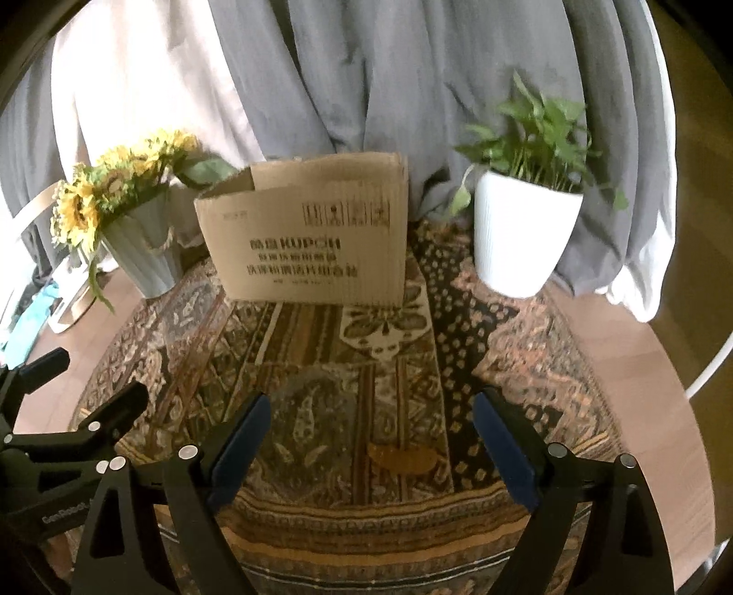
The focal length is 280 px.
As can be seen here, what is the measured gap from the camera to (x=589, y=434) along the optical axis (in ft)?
0.625

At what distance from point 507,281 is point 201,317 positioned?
405mm

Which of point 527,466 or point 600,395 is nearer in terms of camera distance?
point 527,466

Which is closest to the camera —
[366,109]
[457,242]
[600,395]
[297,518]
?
[297,518]

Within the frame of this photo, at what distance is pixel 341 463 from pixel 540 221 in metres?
0.303

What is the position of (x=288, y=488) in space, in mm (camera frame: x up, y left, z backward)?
(-136, 65, -184)

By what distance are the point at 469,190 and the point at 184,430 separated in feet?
1.318

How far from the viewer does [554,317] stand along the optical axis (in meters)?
0.305

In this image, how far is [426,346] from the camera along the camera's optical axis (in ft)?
0.936

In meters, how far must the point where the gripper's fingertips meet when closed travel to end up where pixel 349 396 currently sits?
0.126

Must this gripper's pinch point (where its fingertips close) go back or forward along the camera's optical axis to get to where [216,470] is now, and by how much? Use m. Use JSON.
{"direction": "back", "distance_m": 0.068}

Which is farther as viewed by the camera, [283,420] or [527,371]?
[527,371]

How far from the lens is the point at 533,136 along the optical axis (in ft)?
0.723

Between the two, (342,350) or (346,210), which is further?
(342,350)

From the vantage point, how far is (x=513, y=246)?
290 millimetres

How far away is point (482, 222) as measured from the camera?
1.008ft

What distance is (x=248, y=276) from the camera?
31.5 centimetres

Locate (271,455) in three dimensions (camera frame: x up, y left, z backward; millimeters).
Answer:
(-117, 83, -204)

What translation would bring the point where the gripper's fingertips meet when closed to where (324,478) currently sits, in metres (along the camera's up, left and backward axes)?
(-0.091, 0.038, -0.061)

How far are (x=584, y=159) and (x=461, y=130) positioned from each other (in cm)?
21.3

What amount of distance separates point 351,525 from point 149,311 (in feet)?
1.385

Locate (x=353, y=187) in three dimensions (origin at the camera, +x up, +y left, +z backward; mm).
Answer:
(111, 15, -228)

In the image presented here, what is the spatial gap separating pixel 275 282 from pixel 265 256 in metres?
0.036

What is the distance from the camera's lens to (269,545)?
0.480 feet

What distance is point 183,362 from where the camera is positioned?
0.910 feet

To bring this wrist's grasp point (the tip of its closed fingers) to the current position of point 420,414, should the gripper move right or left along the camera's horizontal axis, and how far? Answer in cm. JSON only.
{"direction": "right", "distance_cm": 4.1}

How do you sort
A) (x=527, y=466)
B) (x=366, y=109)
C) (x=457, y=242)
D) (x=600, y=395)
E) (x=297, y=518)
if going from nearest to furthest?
(x=527, y=466) < (x=297, y=518) < (x=600, y=395) < (x=366, y=109) < (x=457, y=242)
